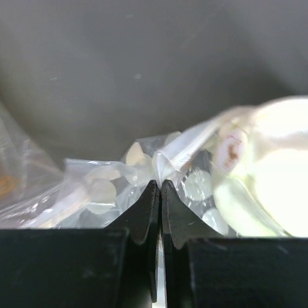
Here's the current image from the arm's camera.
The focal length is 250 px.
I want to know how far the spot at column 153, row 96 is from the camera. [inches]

The spot at column 153, row 96 sits about 8.2 inches away.

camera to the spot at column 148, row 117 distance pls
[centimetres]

Depth: 21.3 centimetres.

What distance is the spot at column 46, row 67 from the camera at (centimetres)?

I'd estimate 19.5 centimetres.

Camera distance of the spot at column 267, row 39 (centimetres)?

About 20.6 centimetres.

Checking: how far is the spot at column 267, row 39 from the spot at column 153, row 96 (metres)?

approx 0.107 metres

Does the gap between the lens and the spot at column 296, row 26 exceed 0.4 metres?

No

